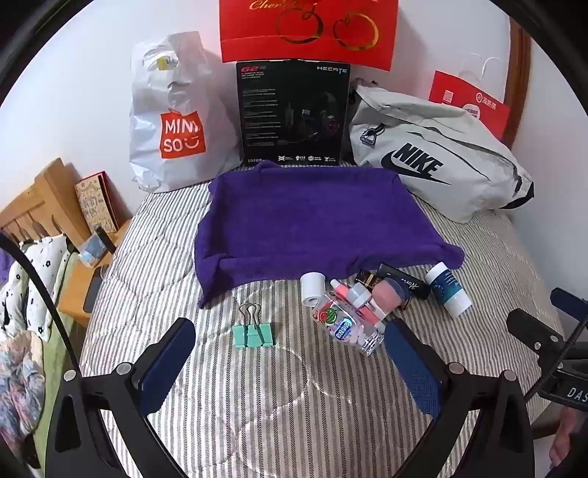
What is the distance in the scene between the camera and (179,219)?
363 millimetres

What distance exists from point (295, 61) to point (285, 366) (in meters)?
0.466

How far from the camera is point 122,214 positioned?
63.5 centimetres

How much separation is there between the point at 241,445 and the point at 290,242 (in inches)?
10.48

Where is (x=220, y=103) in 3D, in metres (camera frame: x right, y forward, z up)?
(-0.125, 0.322, 0.271)

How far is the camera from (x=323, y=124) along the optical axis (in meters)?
0.396

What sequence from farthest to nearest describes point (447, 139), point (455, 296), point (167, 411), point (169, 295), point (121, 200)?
point (121, 200) > point (447, 139) > point (169, 295) > point (455, 296) > point (167, 411)

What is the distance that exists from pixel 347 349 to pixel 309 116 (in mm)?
406

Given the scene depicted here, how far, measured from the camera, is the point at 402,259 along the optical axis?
10.97 inches

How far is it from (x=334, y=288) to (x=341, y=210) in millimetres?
152

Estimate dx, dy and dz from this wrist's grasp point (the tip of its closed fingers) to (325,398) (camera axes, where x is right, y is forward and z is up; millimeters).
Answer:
(35, 63, -110)

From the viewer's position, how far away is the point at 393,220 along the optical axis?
13.84 inches

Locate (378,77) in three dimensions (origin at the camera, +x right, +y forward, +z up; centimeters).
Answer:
(20.1, 36.8, 40.9)

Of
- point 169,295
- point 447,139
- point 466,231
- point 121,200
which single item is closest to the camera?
point 169,295

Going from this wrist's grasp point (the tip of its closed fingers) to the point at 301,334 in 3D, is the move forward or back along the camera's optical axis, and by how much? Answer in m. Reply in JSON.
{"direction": "forward", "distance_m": 0.111}

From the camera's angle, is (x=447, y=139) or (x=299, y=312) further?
(x=447, y=139)

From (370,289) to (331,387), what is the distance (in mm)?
129

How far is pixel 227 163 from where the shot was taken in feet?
1.416

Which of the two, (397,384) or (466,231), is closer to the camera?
(397,384)

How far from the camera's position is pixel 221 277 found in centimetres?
26.0

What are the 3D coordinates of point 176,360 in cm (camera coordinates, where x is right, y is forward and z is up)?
(-5.0, 8.2, -4.6)

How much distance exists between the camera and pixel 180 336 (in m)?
0.089

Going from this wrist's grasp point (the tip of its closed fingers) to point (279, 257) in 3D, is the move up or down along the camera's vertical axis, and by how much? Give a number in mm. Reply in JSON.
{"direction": "up", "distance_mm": 32}

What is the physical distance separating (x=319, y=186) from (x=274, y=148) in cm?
13.4

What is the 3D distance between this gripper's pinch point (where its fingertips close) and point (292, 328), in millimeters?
126

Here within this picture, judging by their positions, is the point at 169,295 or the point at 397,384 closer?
the point at 397,384

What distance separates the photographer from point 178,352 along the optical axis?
0.085m
